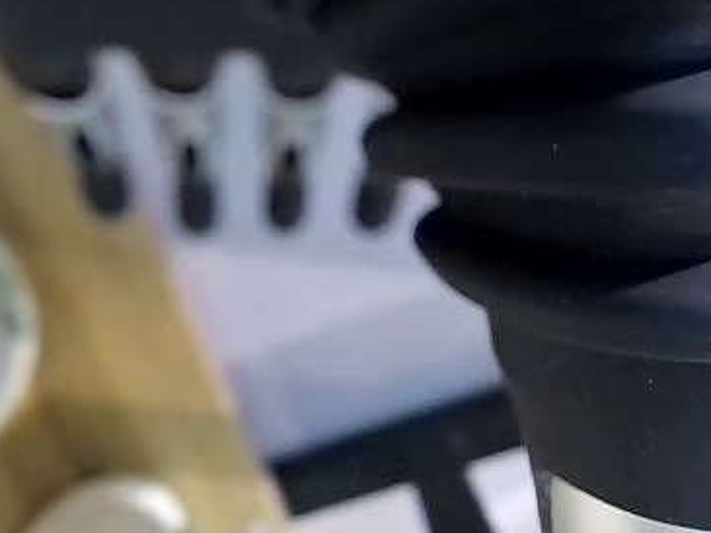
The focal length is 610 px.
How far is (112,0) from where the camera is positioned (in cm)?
8.5

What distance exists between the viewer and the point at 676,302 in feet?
0.249

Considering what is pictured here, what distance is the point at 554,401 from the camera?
0.324 feet

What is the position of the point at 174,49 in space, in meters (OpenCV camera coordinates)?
(-0.028, -0.033, 0.093)

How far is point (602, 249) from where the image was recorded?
0.263ft

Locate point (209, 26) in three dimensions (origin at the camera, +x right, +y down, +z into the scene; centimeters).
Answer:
(-2.1, -3.4, 8.9)

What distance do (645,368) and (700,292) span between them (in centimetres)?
1.6

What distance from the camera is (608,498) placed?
0.102 meters

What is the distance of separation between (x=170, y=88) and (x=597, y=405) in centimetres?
8.7

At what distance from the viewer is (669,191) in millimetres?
70

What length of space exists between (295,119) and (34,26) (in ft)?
0.194

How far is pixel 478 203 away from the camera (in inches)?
3.52

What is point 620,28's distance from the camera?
0.067m

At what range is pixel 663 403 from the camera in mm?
90

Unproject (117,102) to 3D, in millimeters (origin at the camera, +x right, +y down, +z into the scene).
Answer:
(-116, -80, 295)
